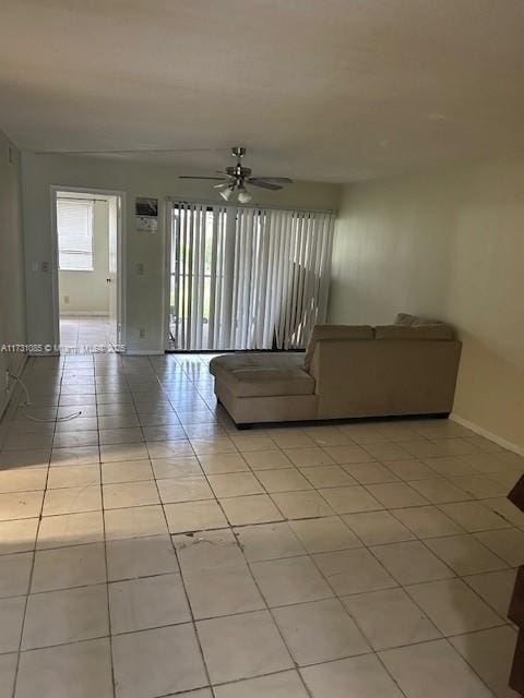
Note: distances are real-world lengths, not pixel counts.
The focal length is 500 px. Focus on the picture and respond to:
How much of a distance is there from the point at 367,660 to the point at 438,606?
0.47 metres

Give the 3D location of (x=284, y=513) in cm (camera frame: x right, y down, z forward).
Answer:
(12, 91, 276)

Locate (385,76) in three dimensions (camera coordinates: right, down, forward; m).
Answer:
(0.63, -1.38, 2.51)

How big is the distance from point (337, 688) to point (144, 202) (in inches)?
219

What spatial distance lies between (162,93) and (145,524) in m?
2.48

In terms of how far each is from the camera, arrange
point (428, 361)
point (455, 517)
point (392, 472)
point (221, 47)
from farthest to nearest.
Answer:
point (428, 361) → point (392, 472) → point (455, 517) → point (221, 47)

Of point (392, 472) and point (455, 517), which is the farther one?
point (392, 472)

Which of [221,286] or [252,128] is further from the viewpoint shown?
[221,286]

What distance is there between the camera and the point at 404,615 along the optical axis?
6.67 ft

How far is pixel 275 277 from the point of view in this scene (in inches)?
268

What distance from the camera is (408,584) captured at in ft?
7.32

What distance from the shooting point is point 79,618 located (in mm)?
1914

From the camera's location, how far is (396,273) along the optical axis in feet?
18.0

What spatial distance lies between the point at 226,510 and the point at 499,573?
4.56 feet

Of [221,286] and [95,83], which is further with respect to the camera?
[221,286]

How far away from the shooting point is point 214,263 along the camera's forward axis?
650cm

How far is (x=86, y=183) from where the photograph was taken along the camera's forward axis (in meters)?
5.80

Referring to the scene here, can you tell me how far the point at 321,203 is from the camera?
679cm

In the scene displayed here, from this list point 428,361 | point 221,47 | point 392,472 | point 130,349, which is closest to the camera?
point 221,47

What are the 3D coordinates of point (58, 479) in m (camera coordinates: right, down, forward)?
(-1.23, 0.79, 3.00)

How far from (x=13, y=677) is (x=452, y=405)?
155 inches

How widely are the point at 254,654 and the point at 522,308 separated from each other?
3212 mm

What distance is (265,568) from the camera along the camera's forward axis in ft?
7.47
